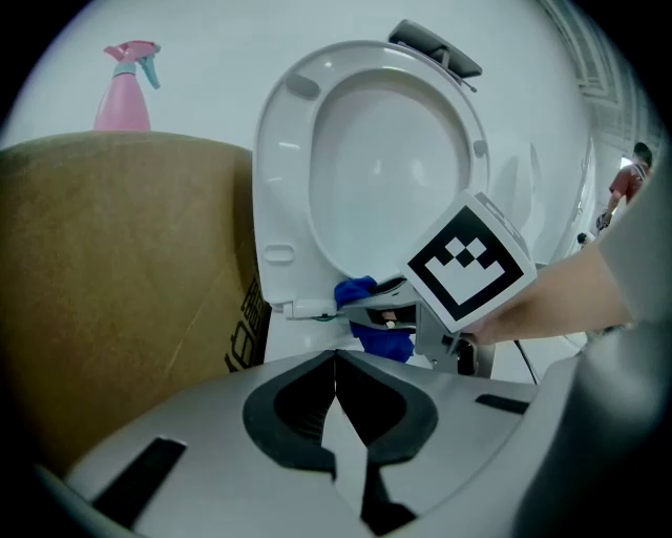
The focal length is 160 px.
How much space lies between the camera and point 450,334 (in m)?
0.088

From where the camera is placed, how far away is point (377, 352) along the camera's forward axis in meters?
0.186

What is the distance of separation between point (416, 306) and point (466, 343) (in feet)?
0.214

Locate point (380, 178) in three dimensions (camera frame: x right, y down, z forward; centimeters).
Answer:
(5.7, -11.9, 18.4)

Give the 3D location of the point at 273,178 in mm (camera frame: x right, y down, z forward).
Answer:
(-72, -107, 162)

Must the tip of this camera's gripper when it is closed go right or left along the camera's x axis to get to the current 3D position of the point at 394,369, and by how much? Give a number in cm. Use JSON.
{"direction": "right", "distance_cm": 2.3}

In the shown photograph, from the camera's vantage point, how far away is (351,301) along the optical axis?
0.206 metres

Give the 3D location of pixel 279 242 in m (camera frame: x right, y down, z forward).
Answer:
(-0.074, -0.038, 0.203)

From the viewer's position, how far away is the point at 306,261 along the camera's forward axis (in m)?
0.226

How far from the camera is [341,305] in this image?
0.713ft

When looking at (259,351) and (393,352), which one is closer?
(393,352)

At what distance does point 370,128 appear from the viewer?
151 mm

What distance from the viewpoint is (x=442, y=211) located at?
0.217m

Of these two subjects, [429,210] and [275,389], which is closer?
[275,389]

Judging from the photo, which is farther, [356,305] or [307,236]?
[307,236]

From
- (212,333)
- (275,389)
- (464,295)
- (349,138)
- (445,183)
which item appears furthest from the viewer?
(445,183)

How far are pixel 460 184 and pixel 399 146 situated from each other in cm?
12.2

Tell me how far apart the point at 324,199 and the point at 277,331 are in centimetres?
20.1

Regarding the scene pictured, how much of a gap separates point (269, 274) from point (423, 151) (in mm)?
278

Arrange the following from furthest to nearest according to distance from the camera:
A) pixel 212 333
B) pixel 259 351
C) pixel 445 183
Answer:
pixel 259 351 → pixel 445 183 → pixel 212 333

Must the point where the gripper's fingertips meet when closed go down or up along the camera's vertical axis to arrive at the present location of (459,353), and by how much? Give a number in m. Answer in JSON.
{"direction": "down", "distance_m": 0.021}

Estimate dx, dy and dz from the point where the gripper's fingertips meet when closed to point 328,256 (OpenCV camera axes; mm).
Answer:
(-19, -72, 109)

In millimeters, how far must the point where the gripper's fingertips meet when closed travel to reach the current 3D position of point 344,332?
137

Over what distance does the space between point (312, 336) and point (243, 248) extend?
0.536ft

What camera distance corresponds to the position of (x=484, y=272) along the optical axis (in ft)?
0.221

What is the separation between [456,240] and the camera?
3.00 inches

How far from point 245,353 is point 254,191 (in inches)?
8.26
